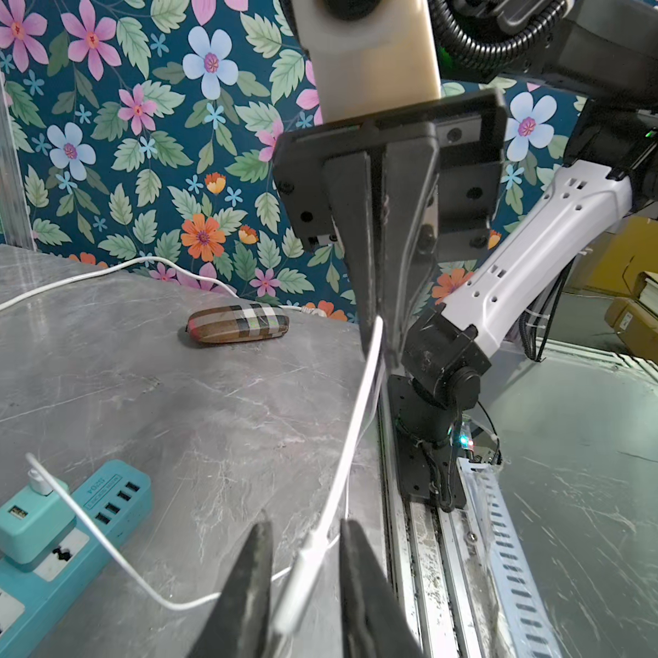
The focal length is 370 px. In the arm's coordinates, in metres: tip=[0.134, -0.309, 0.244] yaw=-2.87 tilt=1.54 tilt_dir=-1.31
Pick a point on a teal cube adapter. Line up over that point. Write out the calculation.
Teal cube adapter: at (27, 522)
Going straight down, the gripper lands at: (312, 539)
Offset right in the picture ~ -0.164 m
Offset up in the picture ~ 0.096 m
Picture right, in the arm's axes = (cos(yaw), sin(yaw)) = (cos(-2.87), sin(-2.87)) = (-0.963, -0.268)
Picture up, in the arm's axes = (-sin(yaw), cos(yaw)) = (0.268, -0.963)
Move = offset right * picture right + offset up * picture up = -0.164 * (-0.963, -0.268) + 0.096 * (0.268, -0.963) = (0.184, -0.048) m
Target = tip + move = (0.134, -0.309) + (0.184, -0.048) = (0.318, -0.357) m
Length of the move = sqrt(0.184**2 + (-0.048)**2) = 0.190 m
Already lined up (within 0.02 m)? 0.190 >= 0.02, so no
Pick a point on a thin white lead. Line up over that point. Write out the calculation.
Thin white lead: at (100, 537)
Going straight down, the gripper lands at: (312, 539)
Offset right in the picture ~ -0.133 m
Offset up in the picture ~ 0.117 m
Picture right, in the arm's axes = (cos(yaw), sin(yaw)) = (cos(-2.87), sin(-2.87)) = (-0.963, -0.268)
Picture up, in the arm's axes = (-sin(yaw), cos(yaw)) = (0.268, -0.963)
Move = offset right * picture right + offset up * picture up = -0.133 * (-0.963, -0.268) + 0.117 * (0.268, -0.963) = (0.159, -0.077) m
Target = tip + move = (0.134, -0.309) + (0.159, -0.077) = (0.293, -0.386) m
Length of the move = sqrt(0.159**2 + (-0.077)**2) = 0.177 m
Already lined up (within 0.02 m)? 0.177 >= 0.02, so no
